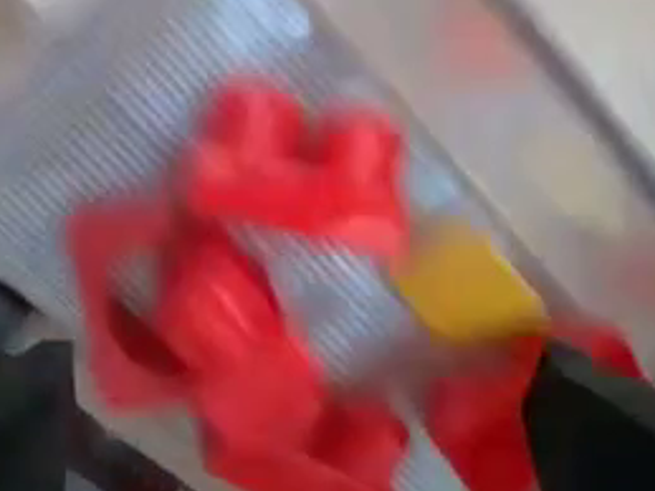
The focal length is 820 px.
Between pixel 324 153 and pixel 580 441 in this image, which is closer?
pixel 580 441

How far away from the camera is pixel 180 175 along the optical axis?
243mm

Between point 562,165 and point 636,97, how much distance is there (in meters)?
0.03

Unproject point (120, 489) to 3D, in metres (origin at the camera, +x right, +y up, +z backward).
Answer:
(-0.071, -0.083, -0.274)

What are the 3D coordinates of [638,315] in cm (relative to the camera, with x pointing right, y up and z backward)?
(11.3, -2.5, -31.8)

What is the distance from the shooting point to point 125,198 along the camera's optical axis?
0.819 ft

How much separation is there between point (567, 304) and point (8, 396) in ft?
0.84

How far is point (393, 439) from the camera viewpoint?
0.27 meters

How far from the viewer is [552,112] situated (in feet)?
0.94

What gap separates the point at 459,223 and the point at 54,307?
140mm

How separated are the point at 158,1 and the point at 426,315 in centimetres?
13.2

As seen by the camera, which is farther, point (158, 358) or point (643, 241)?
point (643, 241)

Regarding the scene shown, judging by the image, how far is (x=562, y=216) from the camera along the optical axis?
0.984ft

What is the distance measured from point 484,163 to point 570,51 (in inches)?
1.81

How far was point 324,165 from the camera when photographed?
231 mm

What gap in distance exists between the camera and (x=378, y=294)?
0.914 ft

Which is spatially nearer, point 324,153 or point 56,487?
point 56,487

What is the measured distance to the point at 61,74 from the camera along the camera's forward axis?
0.24m

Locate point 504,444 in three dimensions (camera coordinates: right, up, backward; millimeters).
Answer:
(52, -59, -252)

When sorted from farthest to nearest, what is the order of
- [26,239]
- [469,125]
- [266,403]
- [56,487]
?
[469,125]
[26,239]
[266,403]
[56,487]

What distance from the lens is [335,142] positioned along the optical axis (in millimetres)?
234

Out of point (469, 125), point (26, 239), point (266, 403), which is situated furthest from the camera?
point (469, 125)

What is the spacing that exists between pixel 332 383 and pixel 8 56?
0.15 metres
